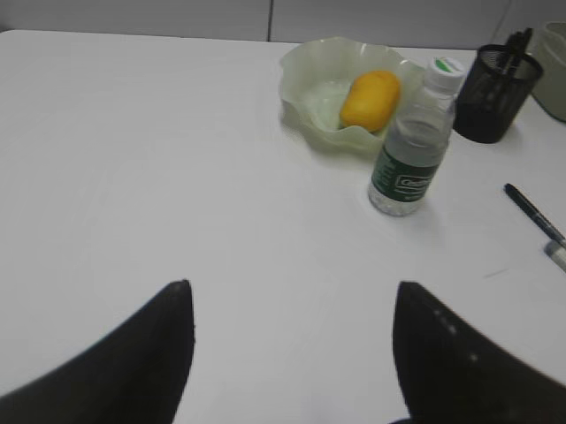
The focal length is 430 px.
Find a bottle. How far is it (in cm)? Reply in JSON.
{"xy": [413, 146], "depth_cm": 41.1}
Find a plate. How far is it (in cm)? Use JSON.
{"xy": [310, 84], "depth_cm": 61.1}
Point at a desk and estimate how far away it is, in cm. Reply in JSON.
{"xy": [176, 177], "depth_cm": 47.8}
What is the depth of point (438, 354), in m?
0.089
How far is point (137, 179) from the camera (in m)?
0.468
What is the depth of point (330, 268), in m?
0.422
